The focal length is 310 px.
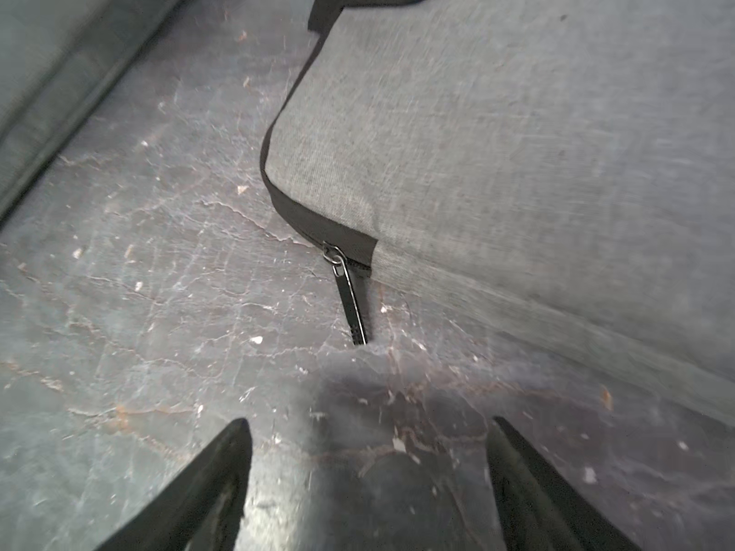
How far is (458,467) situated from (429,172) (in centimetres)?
10.1

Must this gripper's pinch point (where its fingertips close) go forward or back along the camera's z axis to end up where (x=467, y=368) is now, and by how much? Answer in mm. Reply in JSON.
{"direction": "forward", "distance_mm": 25}

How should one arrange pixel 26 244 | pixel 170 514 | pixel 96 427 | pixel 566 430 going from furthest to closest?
pixel 26 244 > pixel 96 427 > pixel 566 430 > pixel 170 514

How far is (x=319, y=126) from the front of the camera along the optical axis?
13.3 cm

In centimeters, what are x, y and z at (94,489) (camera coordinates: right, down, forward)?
(-11.1, 8.2, 12.9)

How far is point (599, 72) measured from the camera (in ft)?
0.376

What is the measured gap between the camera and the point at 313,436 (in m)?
0.122

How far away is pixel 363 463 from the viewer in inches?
4.59

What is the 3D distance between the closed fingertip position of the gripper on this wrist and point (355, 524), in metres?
0.037

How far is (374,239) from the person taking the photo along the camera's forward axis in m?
0.120

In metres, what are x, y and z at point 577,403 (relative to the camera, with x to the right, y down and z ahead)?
(0.076, 0.043, 0.112)

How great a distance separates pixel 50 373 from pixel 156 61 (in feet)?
0.621

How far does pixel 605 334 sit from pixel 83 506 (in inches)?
8.08

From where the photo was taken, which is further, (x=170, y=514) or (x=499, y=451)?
(x=499, y=451)

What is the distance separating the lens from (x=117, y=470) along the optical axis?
0.427 feet

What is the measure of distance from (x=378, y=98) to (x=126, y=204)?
0.493 feet

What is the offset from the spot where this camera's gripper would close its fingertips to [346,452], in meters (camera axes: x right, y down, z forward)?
(-0.010, 0.014, 0.022)

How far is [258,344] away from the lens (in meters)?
0.137

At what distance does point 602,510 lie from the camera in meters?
0.101

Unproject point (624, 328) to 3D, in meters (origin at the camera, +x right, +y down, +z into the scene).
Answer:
(0.081, 0.015, 0.096)

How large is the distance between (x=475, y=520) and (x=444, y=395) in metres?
0.038

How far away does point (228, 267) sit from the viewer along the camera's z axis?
0.151m

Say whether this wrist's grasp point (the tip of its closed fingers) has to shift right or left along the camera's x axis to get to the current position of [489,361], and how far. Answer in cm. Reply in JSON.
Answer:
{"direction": "right", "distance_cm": 4.6}

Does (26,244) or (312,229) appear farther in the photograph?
(26,244)

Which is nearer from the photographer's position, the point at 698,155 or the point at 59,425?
the point at 698,155

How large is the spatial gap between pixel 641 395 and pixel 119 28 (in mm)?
337

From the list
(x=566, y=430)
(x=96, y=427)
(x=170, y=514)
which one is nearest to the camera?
(x=170, y=514)
